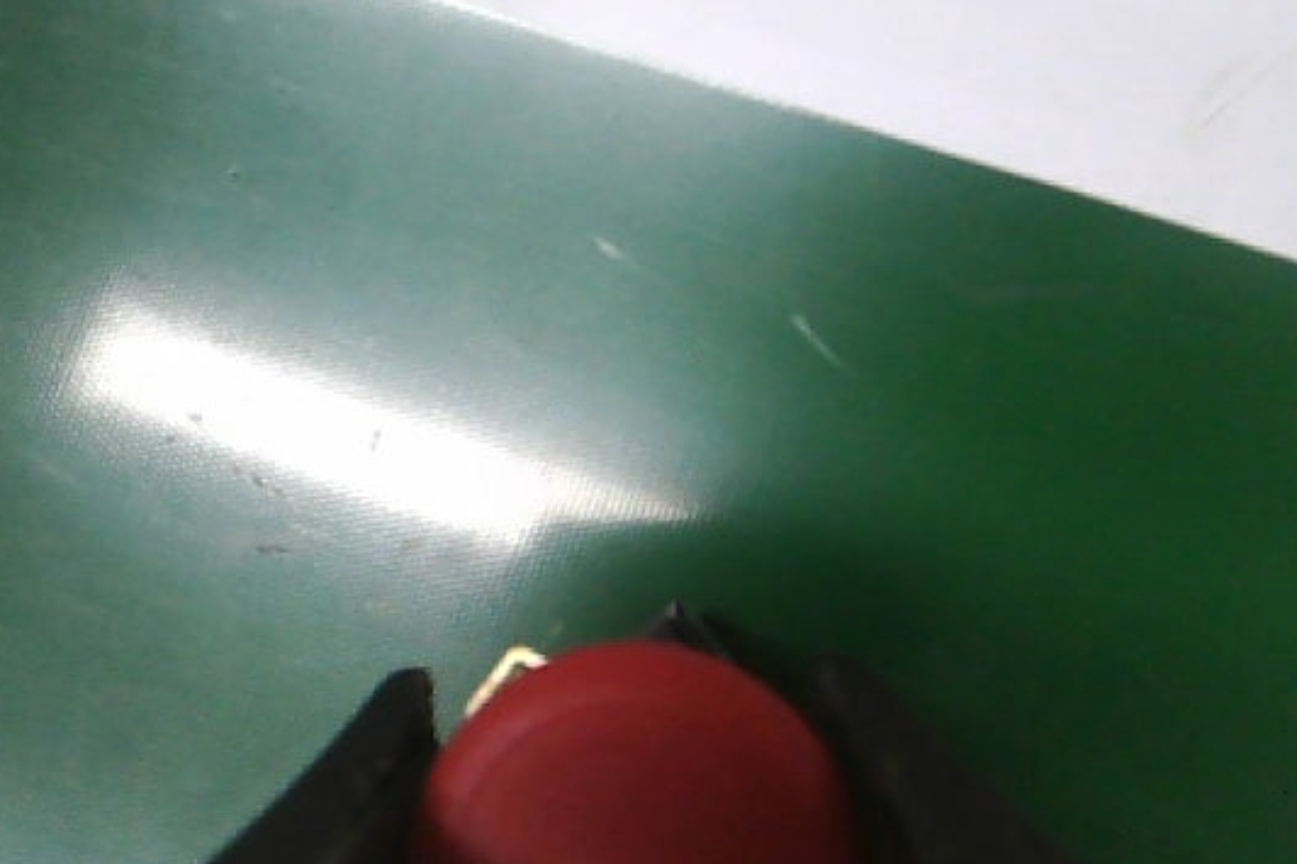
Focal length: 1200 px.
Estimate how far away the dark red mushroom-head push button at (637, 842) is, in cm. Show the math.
Real size ~ 3.4 cm
Edges: (414, 842), (855, 842)
Size in the image = 855 - 414 = 441 px
Depth = focal length * real size / size in the image = 1200 * 3.4 / 441 = 9.3 cm
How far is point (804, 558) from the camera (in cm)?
17.5
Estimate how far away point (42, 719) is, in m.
0.17
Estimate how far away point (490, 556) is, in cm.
17.6
